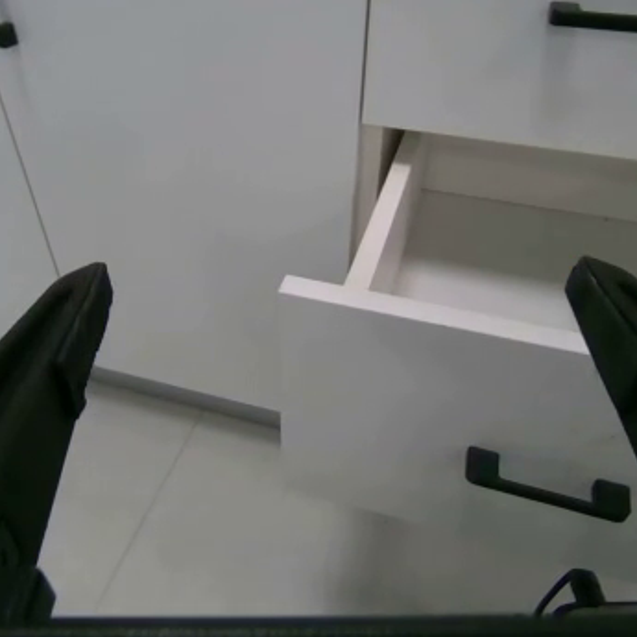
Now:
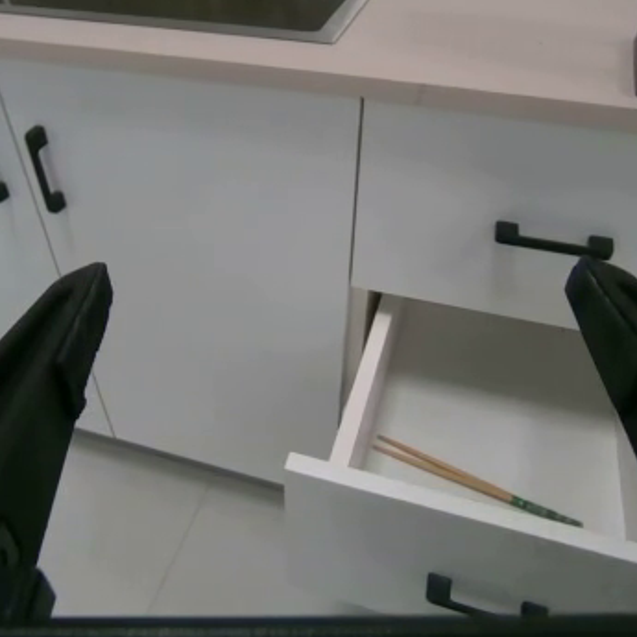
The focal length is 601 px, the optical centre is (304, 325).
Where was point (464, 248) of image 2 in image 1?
[509, 43]
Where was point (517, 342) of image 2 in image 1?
[557, 231]
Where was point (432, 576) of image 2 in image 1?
[474, 451]
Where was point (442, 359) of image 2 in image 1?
[468, 247]
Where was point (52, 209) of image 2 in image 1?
[1, 45]
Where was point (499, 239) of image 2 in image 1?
[555, 21]
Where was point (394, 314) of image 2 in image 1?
[413, 167]
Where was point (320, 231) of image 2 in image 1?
[324, 44]
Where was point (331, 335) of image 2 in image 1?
[337, 198]
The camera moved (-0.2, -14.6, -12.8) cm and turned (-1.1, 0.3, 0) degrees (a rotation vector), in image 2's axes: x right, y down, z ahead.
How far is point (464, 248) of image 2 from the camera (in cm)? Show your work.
Match in image 1: (509, 43)
Lens distortion: small
With the camera's turn undone = (509, 43) rotated by (1.1, -0.3, 0) degrees = (507, 29)
Parallax in y = 29 - 248 = -219 px
Pixels from centre = 29 - 325 = -296 px
Depth = (focal length × move down - pixels from centre × move ahead) / parallax = (601 × (-14.6) - (-296) × (-12.8)) / (-219) = (-8774.6 - 3788.8) / (-219) = -12563.4 / (-219) = 57.4 cm
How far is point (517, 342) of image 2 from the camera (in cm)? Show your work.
Match in image 1: (557, 231)
Lens distortion: small
With the camera's turn undone = (557, 231) rotated by (1.1, -0.3, 0) degrees = (554, 219)
Parallax in y = 219 - 342 = -123 px
Pixels from centre = 219 - 325 = -106 px
Depth = (focal length × move down - pixels from centre × move ahead) / parallax = (601 × (-14.6) - (-106) × (-12.8)) / (-123) = (-8774.6 - 1356.8) / (-123) = -10131.4 / (-123) = 82.4 cm
